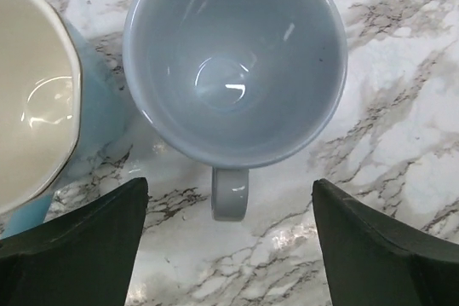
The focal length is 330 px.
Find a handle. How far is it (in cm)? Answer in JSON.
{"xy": [230, 183], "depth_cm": 13.5}
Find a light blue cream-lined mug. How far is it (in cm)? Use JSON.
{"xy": [47, 111], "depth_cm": 20.1}
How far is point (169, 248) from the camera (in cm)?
21.8
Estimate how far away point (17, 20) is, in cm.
11.4
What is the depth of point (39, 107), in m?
0.200
